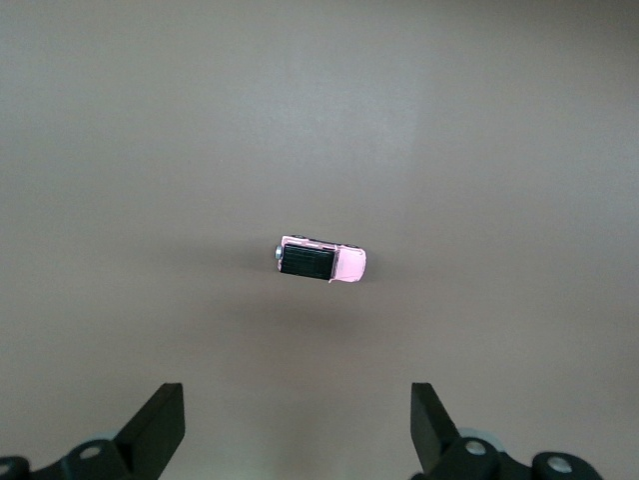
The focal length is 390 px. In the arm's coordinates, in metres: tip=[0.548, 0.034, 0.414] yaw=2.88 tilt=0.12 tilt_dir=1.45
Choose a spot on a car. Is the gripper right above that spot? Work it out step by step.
Car: at (305, 257)
Where the gripper would land: (311, 228)
Error right in the image ≈ -0.009 m
Error up in the image ≈ -0.031 m
Image right, in the arm's axes = (cos(yaw), sin(yaw)) = (cos(2.88), sin(2.88)) = (-0.966, 0.259)
Image up, in the arm's axes = (-sin(yaw), cos(yaw)) = (-0.259, -0.966)
Move = error right × image right + error up × image up = -0.009 × (-0.966, 0.259) + (-0.031) × (-0.259, -0.966) = (0.017, 0.028) m
New position = tip + move = (0.548, 0.034) + (0.017, 0.028) = (0.565, 0.062) m
Distance to move = √(0.017² + 0.028²) = 0.033 m
Lined up (within 0.02 m)? 0.033 ≥ 0.02, so no
